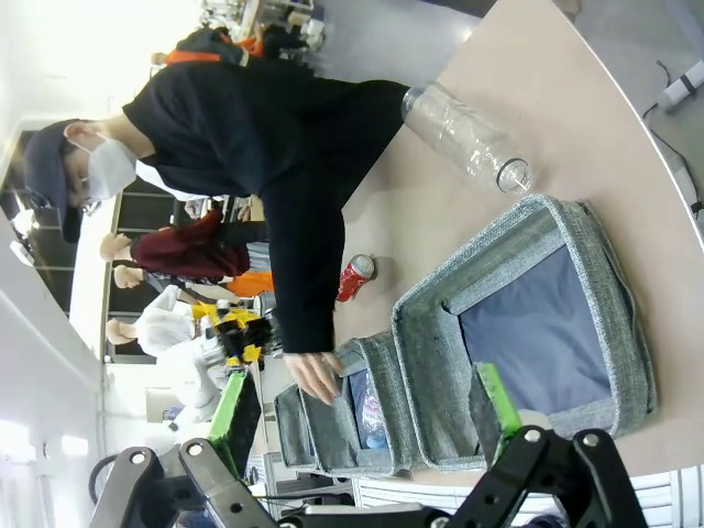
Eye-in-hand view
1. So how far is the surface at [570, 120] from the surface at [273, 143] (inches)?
16.5 inches
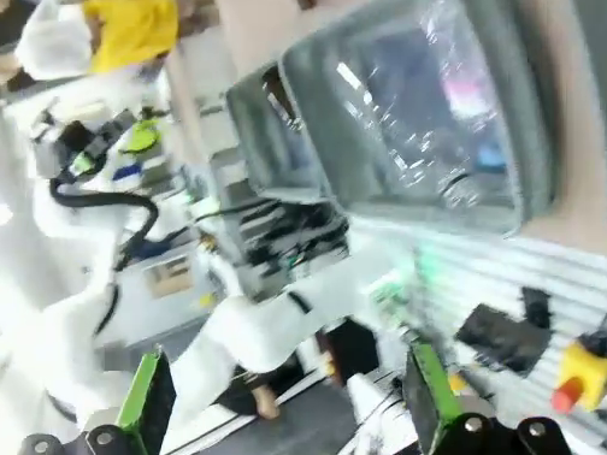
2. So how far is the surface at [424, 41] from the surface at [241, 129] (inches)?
19.2 inches
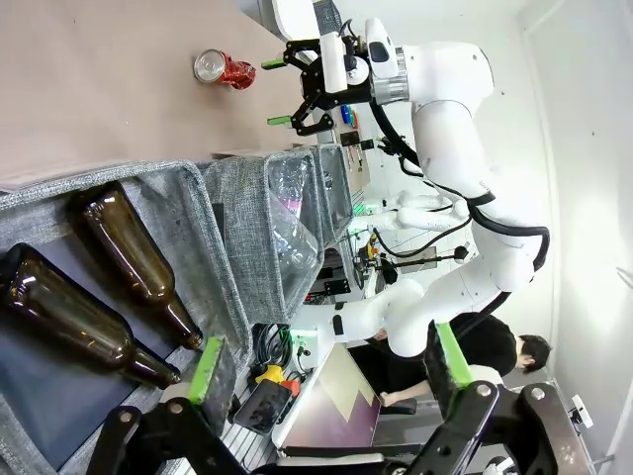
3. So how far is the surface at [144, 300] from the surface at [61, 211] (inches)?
4.1 inches
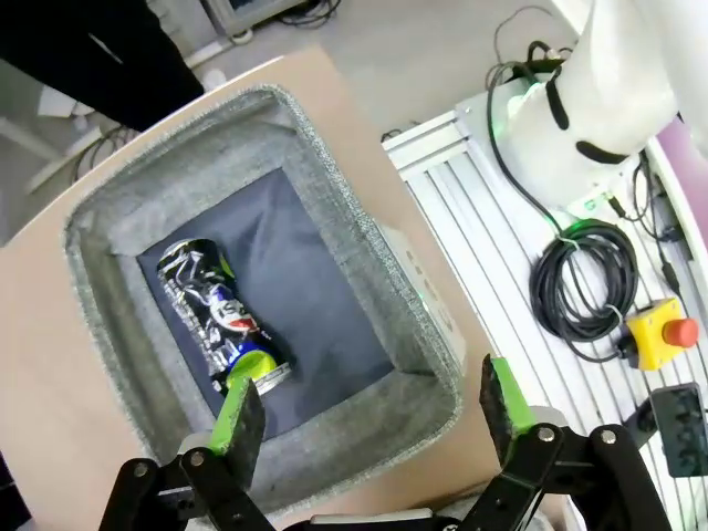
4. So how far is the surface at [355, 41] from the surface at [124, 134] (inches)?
36.9 inches
